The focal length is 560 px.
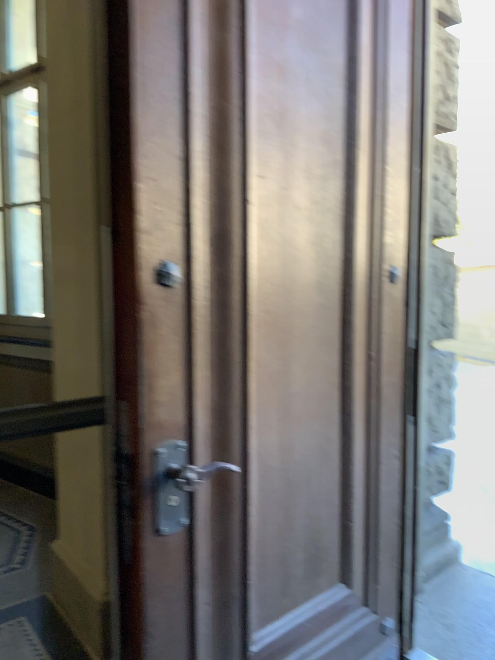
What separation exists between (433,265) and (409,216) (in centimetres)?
65

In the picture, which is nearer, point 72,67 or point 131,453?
point 131,453

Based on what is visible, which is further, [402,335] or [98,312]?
[98,312]

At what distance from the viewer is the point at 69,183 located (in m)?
2.32

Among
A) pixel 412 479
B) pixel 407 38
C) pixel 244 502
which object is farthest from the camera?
pixel 412 479

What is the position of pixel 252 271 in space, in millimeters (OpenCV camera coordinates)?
(11, -147, 1429)

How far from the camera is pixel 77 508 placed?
243 centimetres

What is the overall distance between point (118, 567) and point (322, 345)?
2.71 ft

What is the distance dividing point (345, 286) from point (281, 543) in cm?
79

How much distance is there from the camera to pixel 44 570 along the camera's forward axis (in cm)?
297

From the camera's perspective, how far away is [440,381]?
276 centimetres

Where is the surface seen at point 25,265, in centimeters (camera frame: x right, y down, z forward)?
(-176, -49, 438)

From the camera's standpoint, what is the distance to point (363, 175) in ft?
5.79

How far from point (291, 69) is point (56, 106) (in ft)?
4.16

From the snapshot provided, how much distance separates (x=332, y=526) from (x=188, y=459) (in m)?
0.68

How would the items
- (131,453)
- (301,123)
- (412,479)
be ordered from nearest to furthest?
(131,453) → (301,123) → (412,479)

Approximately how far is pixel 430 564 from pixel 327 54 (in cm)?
230

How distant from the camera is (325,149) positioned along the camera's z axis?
1641mm

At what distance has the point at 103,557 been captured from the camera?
2.24 m

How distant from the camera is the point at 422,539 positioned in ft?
8.82

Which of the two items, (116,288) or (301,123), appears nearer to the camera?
(116,288)

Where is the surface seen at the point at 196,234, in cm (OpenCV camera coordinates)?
(-13, -22, 133)

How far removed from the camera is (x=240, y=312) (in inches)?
55.7
